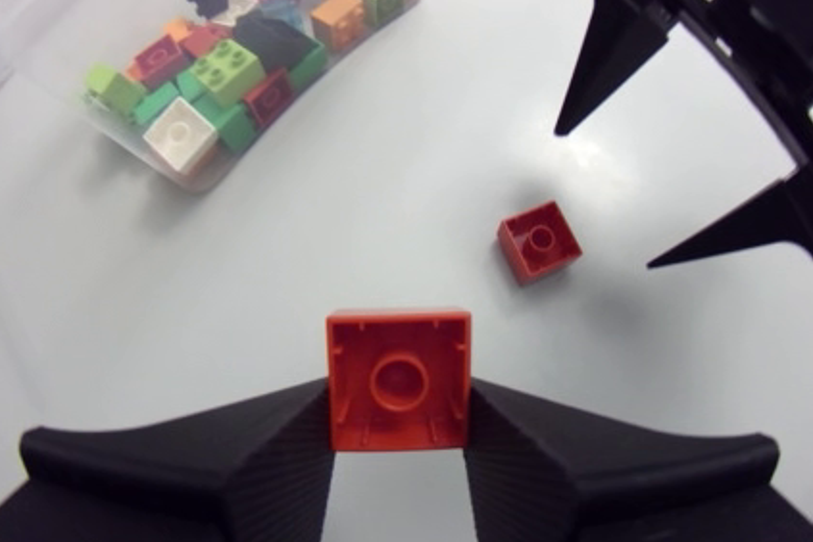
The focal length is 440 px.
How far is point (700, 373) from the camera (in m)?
0.201
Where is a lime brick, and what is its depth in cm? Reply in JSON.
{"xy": [227, 70], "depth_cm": 20.3}
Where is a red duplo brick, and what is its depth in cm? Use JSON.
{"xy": [398, 350], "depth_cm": 9.6}
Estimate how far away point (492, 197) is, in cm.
23.8
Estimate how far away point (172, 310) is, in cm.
23.1
